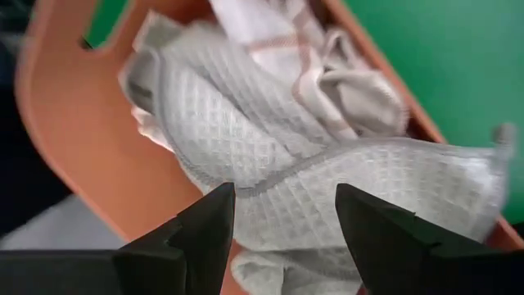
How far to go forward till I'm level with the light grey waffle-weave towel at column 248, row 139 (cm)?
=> 5.3 centimeters
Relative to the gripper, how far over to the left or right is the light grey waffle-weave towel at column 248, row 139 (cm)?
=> 2.1 centimeters to the left
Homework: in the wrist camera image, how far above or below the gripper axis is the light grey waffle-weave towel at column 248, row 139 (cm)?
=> 0.7 centimeters up
